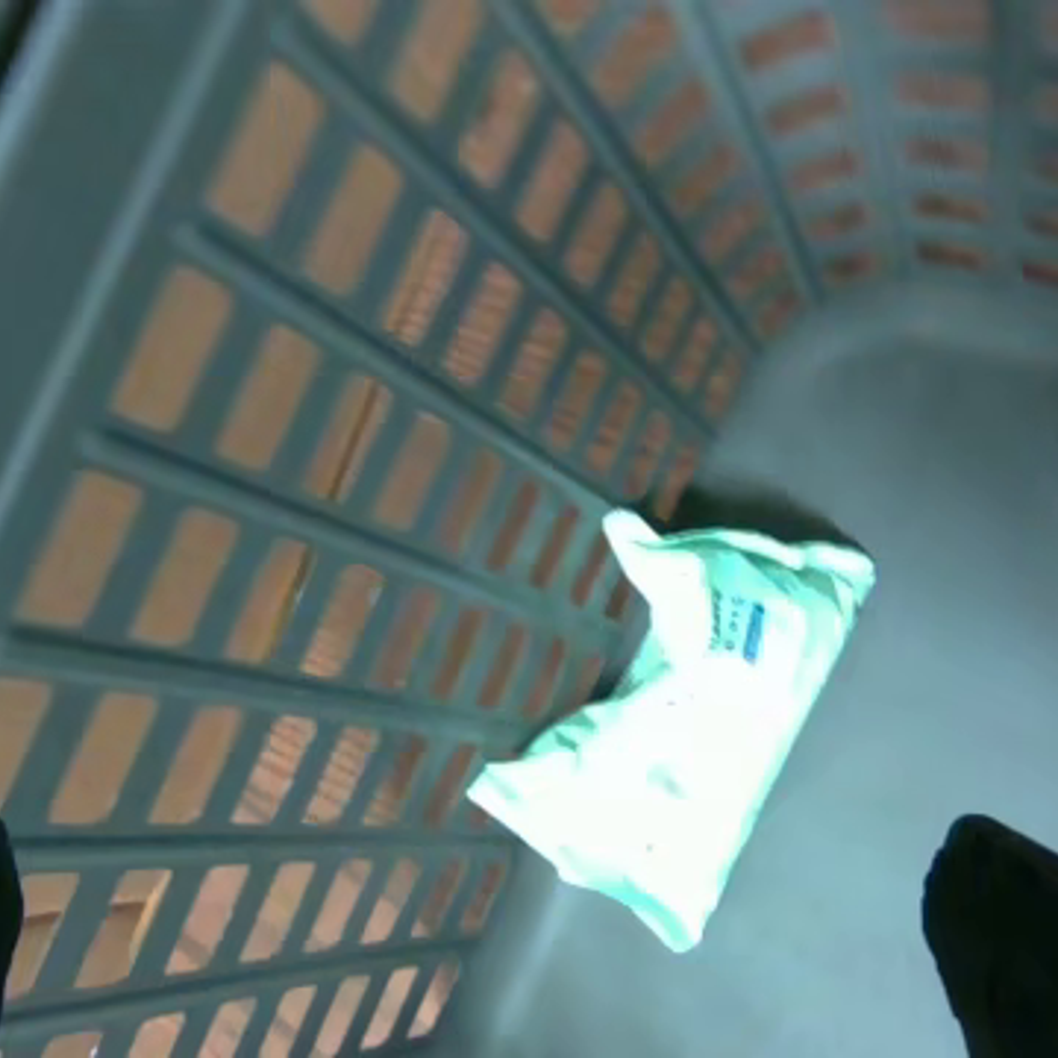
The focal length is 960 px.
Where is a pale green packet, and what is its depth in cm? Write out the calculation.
Pixel: (630, 792)
Edge pixels: (575, 882), (745, 534)
Span in pixels = √((745 − 575)² + (882 − 534)²) = 387 px
True span ≈ 11.3 cm
Distance = focal length × true span / span in pixels = 960 × 11.3 / 387 = 28.0 cm
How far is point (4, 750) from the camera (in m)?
0.157
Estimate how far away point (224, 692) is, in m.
0.190
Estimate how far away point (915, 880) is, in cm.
26.5
